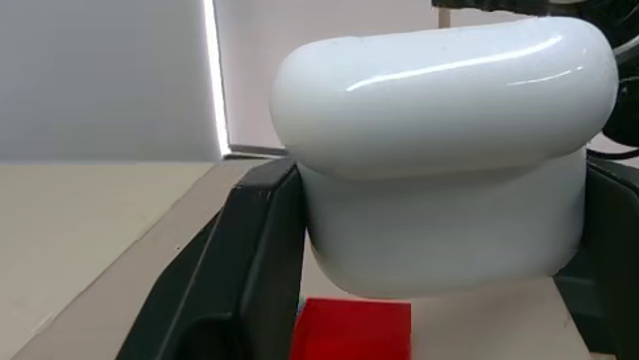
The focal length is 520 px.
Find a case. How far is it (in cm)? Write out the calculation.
Position in the image: (444, 164)
Edge pixels: (301, 175), (585, 147)
Span in pixels = sqrt((585 - 301)**2 + (175 - 147)**2) = 285 px
Actual span ~ 4.7 cm
Depth = focal length * actual span / span in pixels = 520 * 4.7 / 285 = 8.6 cm
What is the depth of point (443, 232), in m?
0.09
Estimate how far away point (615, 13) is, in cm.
28.7
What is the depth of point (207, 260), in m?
0.07
